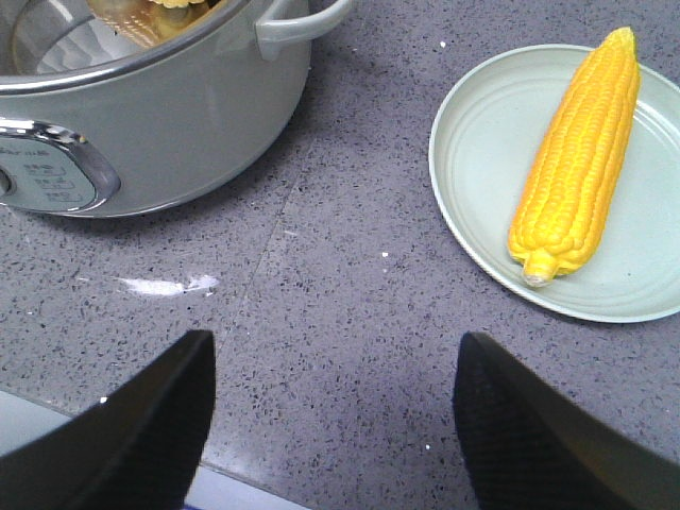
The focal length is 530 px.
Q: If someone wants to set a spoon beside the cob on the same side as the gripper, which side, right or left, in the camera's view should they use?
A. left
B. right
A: A
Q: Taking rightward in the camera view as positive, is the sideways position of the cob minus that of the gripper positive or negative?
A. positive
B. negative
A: A
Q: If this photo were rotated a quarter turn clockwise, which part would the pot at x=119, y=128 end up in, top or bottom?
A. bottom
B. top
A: B
